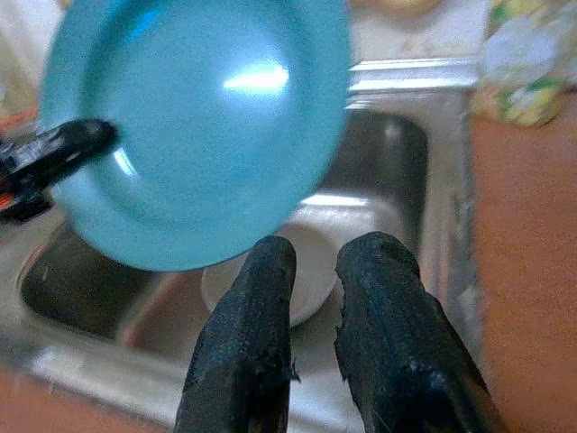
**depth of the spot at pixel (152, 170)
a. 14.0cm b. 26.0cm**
b

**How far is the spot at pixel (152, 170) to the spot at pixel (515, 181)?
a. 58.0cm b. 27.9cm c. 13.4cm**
b

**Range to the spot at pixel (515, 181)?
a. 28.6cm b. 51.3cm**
a

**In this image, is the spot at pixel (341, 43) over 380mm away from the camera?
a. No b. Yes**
a

